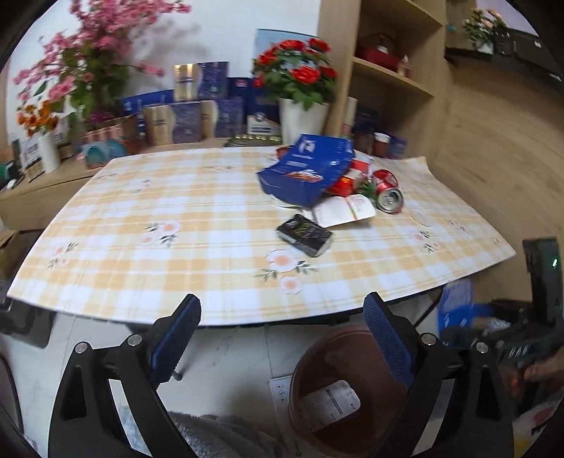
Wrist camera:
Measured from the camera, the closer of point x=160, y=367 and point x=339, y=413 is point x=160, y=367.
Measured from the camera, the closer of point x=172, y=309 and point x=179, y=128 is point x=172, y=309.
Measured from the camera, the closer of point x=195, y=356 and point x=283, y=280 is point x=283, y=280.
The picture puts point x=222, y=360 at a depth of 581 millimetres.
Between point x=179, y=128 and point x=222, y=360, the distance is 843 millimetres.
